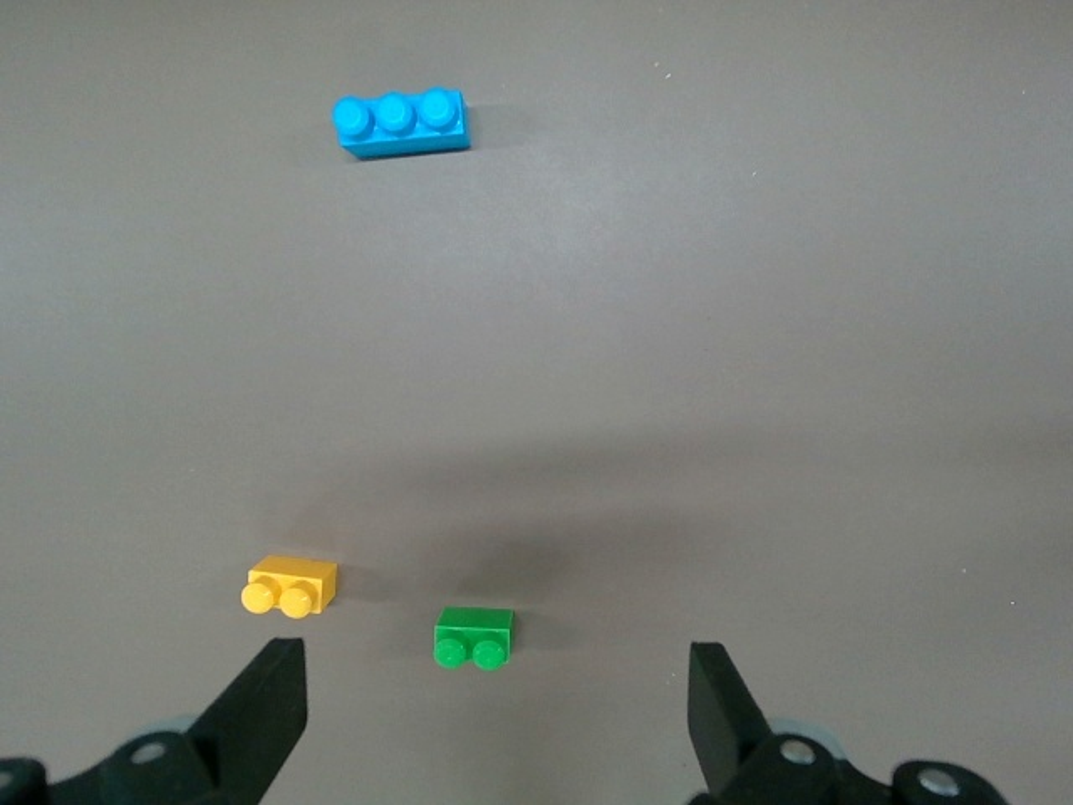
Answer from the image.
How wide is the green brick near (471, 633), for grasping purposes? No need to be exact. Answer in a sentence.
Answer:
That'd be about 6 centimetres.
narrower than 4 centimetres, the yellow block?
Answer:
no
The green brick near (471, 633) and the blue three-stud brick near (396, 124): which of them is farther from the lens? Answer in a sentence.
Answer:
I'd go with the green brick.
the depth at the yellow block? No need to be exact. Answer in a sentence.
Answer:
The yellow block sits about 53 centimetres away.
